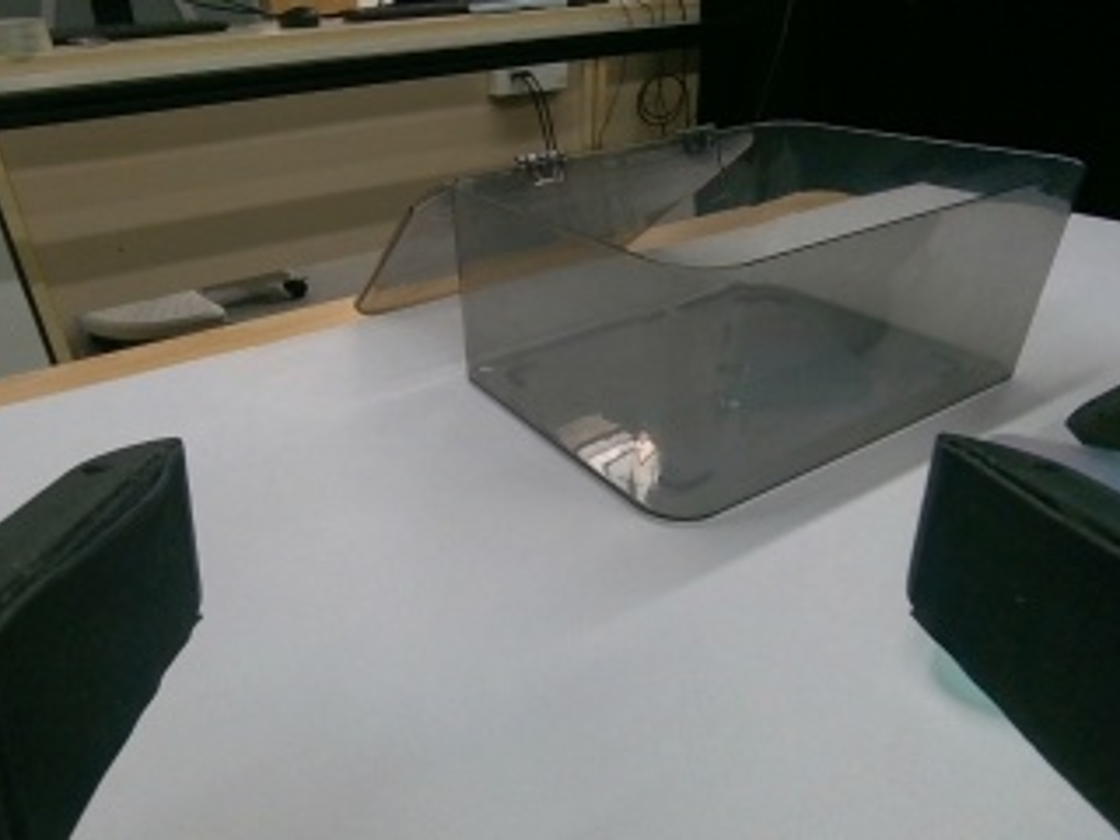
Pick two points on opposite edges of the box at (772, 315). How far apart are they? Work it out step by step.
Real span: about 25.4 cm
Opposite edges: (465, 347), (1040, 288)
Apparent span = sqrt((1040 - 465)^2 + (347 - 288)^2) = 578 px
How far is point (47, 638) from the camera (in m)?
0.061
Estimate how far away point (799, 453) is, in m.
0.291
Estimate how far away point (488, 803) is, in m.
0.189
